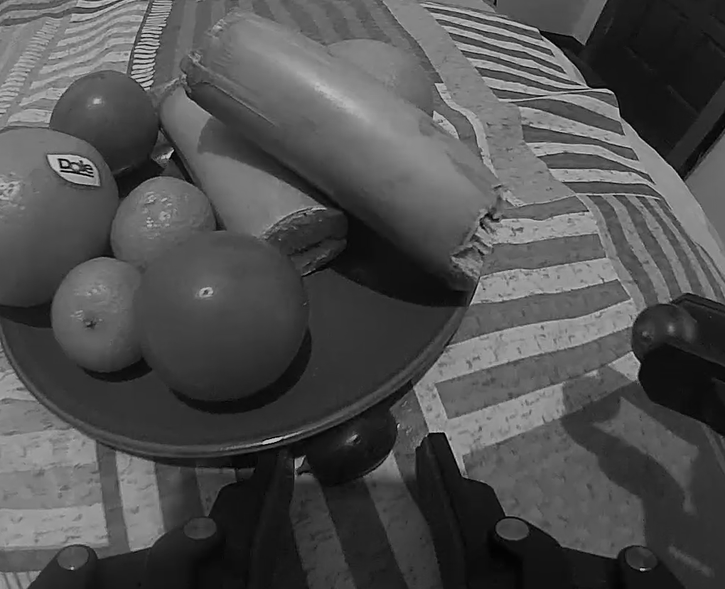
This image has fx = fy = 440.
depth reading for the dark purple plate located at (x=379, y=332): 13.5 cm
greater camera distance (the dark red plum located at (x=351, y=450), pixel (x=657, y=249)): Pixel (x=657, y=249)
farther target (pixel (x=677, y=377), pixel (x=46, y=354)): Pixel (x=46, y=354)
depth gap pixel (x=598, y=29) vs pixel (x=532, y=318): 142.9 cm
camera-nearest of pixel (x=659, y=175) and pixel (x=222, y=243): Pixel (x=222, y=243)
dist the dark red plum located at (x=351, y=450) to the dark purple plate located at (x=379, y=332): 3.9 cm
